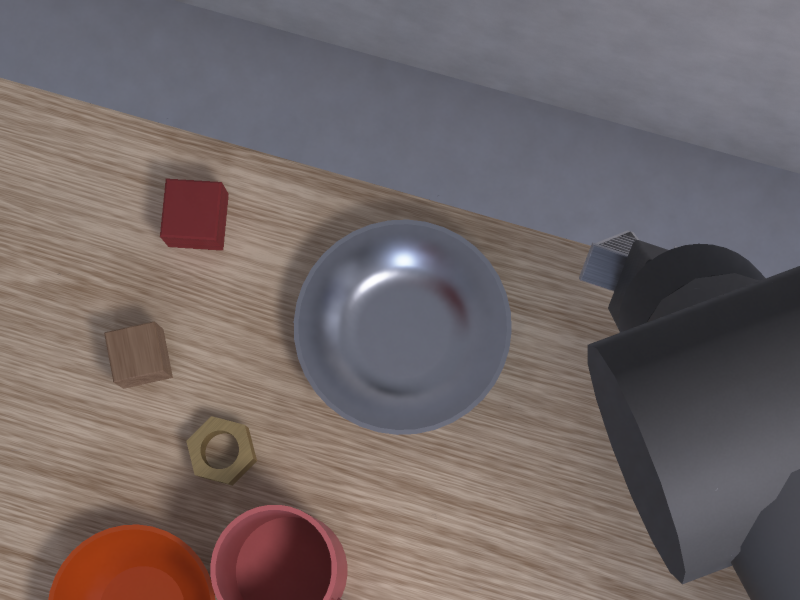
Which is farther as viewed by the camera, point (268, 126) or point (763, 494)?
point (268, 126)

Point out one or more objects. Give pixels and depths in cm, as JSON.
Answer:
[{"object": "block", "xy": [194, 214], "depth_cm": 102.5}, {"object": "bowl", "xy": [402, 327], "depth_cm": 103.7}]

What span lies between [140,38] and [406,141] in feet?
1.147

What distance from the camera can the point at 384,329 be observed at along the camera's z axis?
3.404 feet

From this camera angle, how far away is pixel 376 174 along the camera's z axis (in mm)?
1897

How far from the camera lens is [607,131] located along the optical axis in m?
1.896

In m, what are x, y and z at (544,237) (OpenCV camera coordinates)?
(0.095, -0.041, 1.049)

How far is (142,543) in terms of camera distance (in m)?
1.004

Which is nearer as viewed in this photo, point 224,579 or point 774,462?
point 774,462

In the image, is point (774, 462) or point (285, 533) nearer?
point (774, 462)

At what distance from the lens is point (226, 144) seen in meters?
1.068

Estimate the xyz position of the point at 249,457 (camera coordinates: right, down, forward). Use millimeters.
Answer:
(-95, 100, 1009)

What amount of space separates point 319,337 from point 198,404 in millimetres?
91

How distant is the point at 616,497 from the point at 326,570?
190 millimetres

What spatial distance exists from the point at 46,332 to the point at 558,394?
338mm

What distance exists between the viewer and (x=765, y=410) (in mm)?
540

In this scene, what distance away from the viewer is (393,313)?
1.039 meters

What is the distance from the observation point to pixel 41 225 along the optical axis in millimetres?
1063
